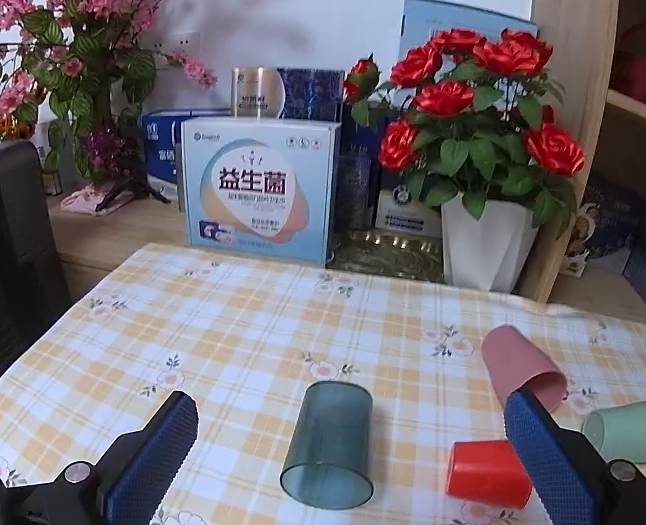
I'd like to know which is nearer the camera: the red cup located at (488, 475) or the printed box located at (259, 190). the red cup
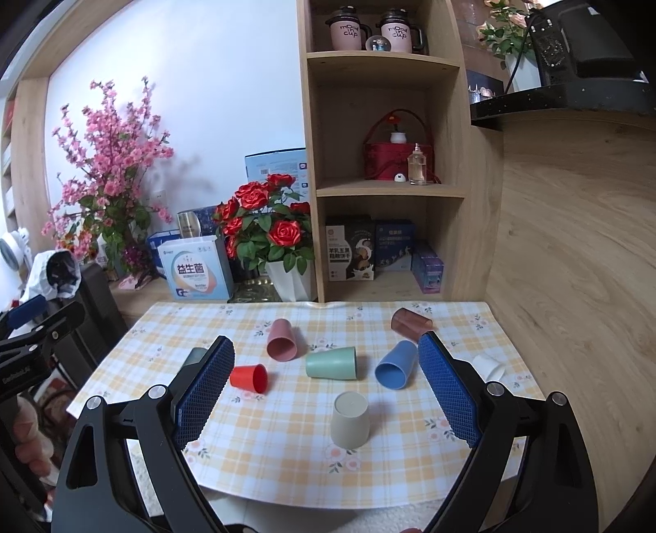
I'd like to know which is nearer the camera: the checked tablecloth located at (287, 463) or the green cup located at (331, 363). the checked tablecloth
